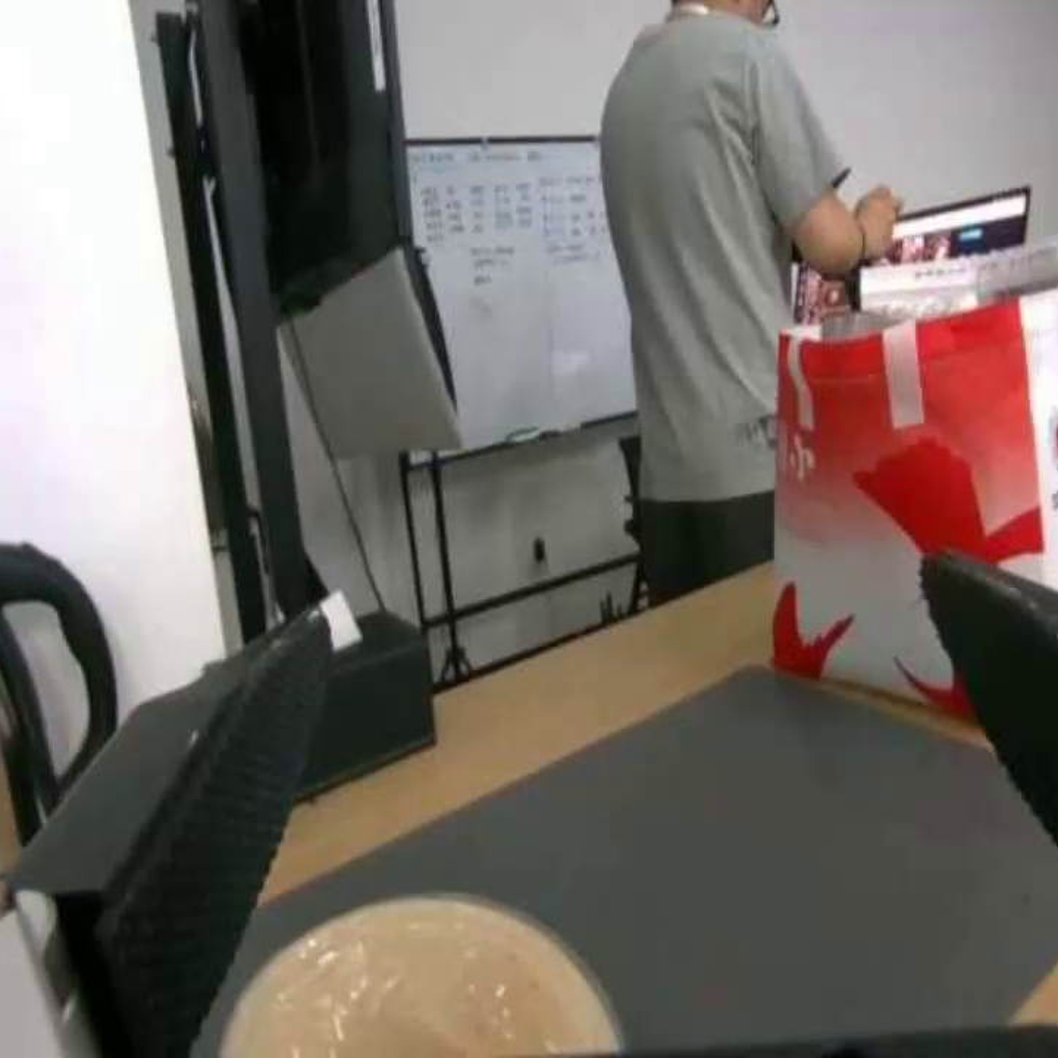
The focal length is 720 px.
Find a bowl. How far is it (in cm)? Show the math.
Pixel: (425, 983)
Endpoints: (254, 977), (587, 977)
Apparent span = 587 - 254 = 333 px
Real span: about 17.2 cm
Distance = focal length * real span / apparent span = 720 * 17.2 / 333 = 37.2 cm
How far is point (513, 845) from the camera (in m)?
0.588
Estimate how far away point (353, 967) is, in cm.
38.6
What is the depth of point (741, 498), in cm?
124.6
